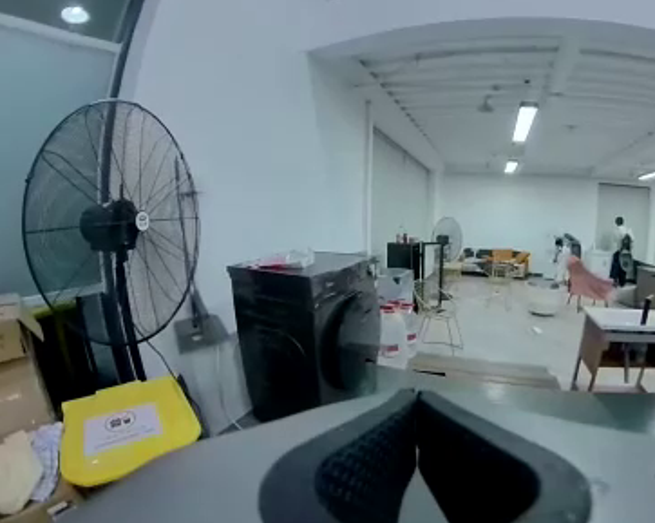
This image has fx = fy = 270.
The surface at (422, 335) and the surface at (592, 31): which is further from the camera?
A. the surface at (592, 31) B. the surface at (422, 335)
B. the surface at (422, 335)

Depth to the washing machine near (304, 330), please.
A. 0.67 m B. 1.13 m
B. 1.13 m

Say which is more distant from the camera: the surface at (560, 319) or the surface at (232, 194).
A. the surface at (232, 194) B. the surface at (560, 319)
B. the surface at (560, 319)

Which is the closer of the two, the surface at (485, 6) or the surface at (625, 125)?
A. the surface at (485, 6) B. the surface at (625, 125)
A. the surface at (485, 6)

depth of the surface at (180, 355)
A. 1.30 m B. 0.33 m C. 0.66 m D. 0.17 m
A. 1.30 m

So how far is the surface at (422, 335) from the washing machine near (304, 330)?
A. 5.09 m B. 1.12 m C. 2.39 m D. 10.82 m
C. 2.39 m

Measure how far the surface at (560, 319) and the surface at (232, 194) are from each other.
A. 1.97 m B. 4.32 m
B. 4.32 m

